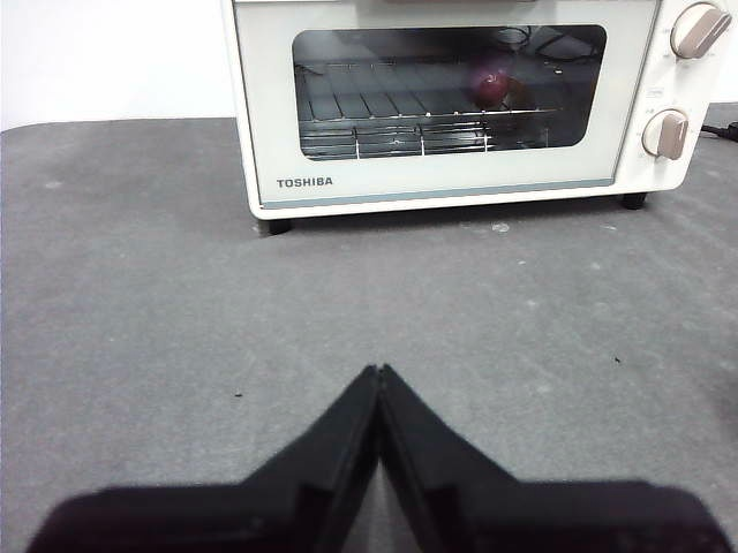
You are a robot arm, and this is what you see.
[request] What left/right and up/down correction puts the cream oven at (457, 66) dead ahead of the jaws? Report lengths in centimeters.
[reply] 5.4 centimetres to the right, then 8.1 centimetres up
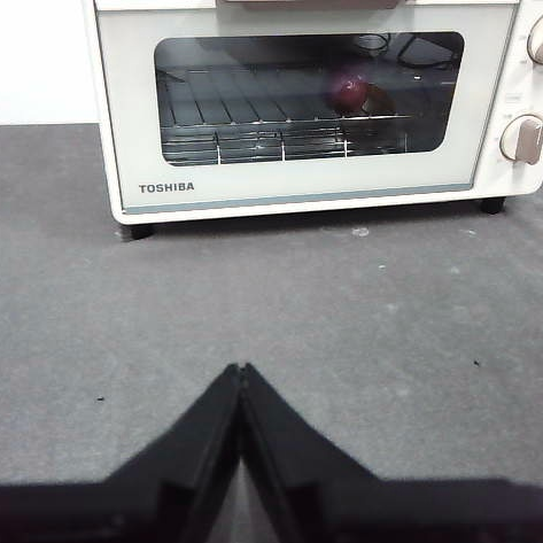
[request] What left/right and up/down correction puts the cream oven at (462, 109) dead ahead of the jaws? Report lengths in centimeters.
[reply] 16.8 centimetres to the right, then 5.0 centimetres up
